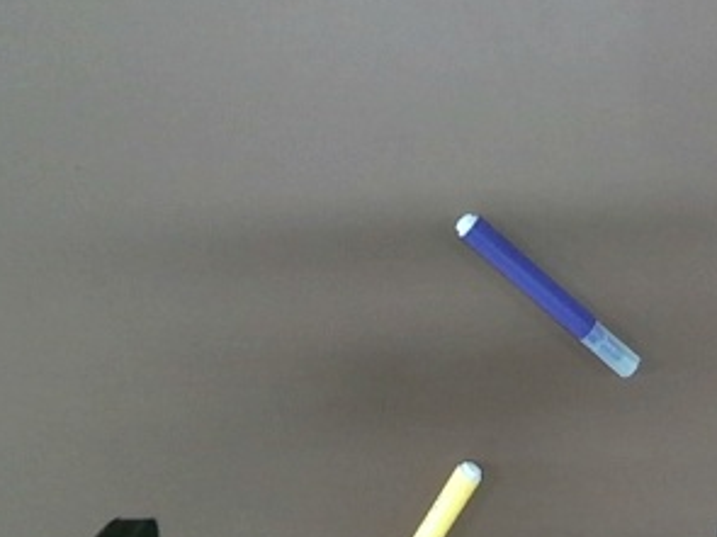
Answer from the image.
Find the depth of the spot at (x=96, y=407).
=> Around 58.5 centimeters.
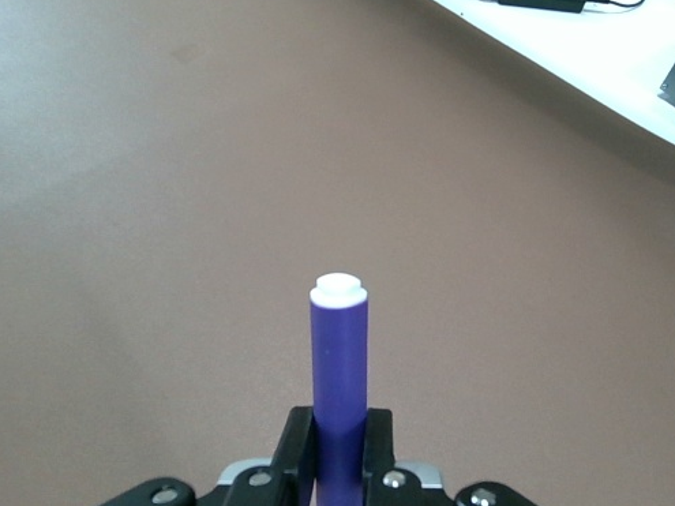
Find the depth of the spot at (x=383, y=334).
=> Around 34.6 centimeters.
